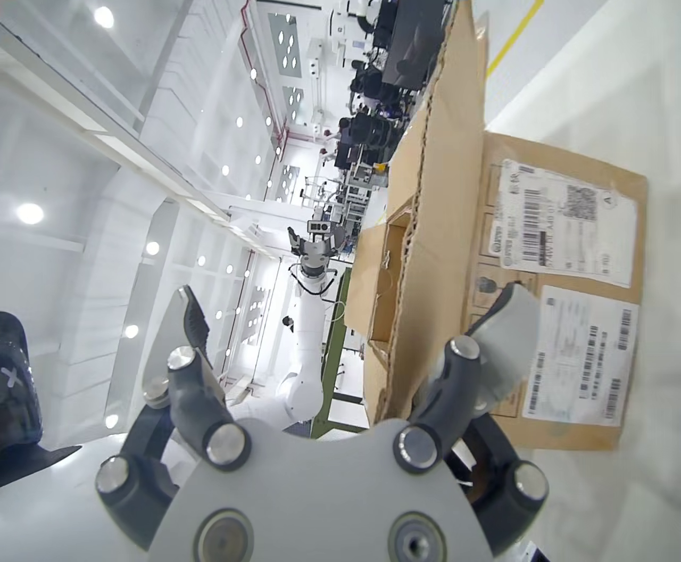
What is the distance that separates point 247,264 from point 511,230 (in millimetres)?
7785

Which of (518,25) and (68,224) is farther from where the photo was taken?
(68,224)

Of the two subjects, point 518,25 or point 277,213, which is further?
point 277,213

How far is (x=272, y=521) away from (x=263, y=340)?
742.1 centimetres

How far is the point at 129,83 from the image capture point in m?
3.532

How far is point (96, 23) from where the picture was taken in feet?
9.433

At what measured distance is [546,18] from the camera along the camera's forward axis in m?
1.174

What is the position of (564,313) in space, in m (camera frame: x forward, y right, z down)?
(0.178, 0.176, 0.036)

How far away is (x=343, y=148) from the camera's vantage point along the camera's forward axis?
14.902 feet

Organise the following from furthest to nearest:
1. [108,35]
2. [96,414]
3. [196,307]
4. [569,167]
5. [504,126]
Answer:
[96,414]
[108,35]
[504,126]
[569,167]
[196,307]

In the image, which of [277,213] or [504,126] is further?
[277,213]

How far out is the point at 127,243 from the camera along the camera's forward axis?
415.4 cm

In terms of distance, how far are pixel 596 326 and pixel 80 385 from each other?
557.2 centimetres

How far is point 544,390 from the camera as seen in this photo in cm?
17.7

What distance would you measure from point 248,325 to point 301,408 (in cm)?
700.0

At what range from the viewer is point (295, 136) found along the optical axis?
23.732 ft

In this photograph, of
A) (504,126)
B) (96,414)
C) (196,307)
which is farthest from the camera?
(96,414)

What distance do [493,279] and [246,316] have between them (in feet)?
24.716

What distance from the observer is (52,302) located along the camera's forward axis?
10.504 feet

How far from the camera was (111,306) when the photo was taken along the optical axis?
399.7 cm

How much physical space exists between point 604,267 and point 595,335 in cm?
5.3

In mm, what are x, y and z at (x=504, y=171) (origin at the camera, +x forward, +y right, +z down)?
(183, 130, -71)

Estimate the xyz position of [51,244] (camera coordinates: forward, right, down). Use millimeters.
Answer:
(3062, -3633, -284)
